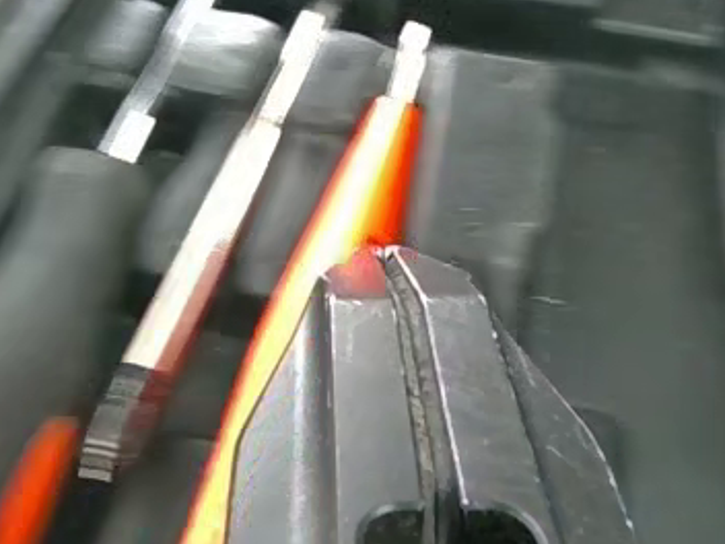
What's the camera depth reading for pixel (223, 27)? Answer: Approximately 13.6 cm.
What's the depth to the slim orange screwdriver seen at (338, 221)? Answer: It's about 11.1 cm away.
Compute the norm of the vector from the slim orange screwdriver seen at (338, 221) to pixel (223, 27). Answer: Around 4.8 cm.
Say how far pixel (670, 281) is from pixel (206, 143). Answer: The distance is about 7.2 cm.
What is the depth value of pixel (439, 411)? Answer: 6.5 cm, roughly.
depth from camera for pixel (513, 151) Answer: Depth: 11.9 cm.
Please determine how far apart pixel (439, 411) and pixel (627, 145) are. Answer: Just about 8.4 cm.
Tell me the distance between pixel (513, 151) and pixel (559, 170). Answer: approx 1.5 cm
